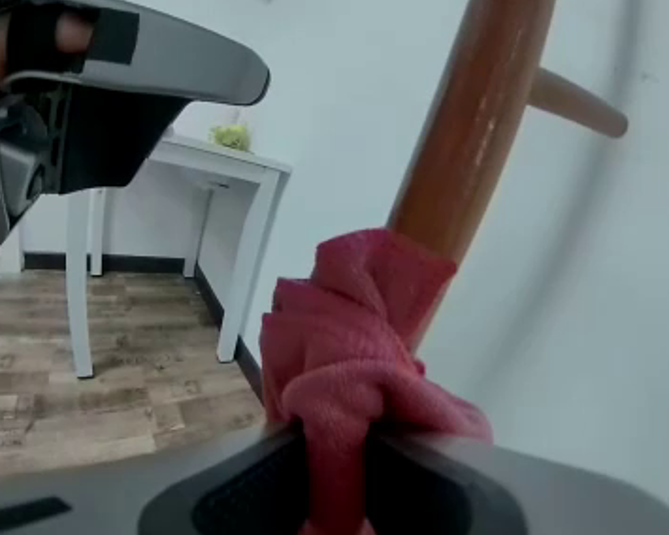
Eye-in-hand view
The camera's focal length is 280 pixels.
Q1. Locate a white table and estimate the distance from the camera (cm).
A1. (253, 260), 86.1 cm

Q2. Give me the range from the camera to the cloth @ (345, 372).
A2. 9.4 cm.

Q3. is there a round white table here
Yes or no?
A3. No.

